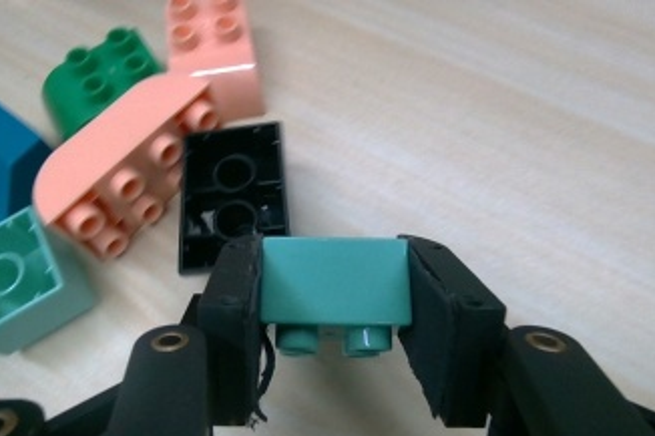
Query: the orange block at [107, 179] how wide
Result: 33 millimeters
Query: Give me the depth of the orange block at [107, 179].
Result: 129 millimeters
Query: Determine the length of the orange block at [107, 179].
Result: 63 millimeters
